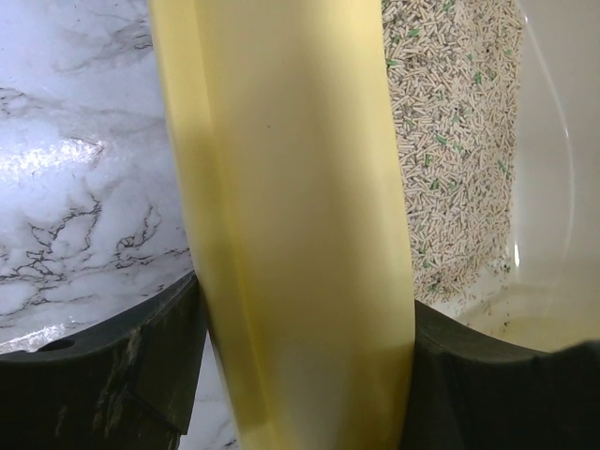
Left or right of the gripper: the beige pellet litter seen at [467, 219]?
right
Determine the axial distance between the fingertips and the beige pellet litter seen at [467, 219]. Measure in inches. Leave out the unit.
3.5
